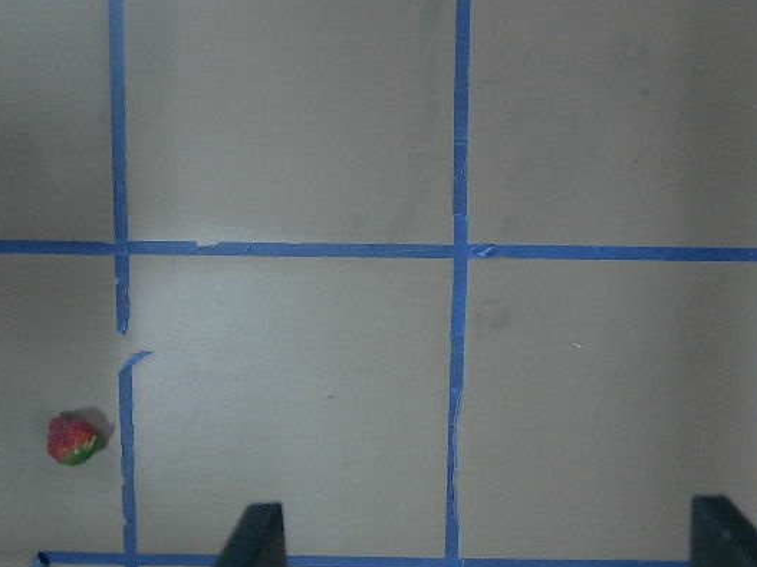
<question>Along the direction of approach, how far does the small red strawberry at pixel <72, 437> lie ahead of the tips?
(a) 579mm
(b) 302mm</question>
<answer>(b)</answer>
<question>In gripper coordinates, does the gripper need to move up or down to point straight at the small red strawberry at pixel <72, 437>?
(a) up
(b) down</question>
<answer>(b)</answer>
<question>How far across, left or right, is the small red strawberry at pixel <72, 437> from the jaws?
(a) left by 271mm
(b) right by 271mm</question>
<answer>(a)</answer>
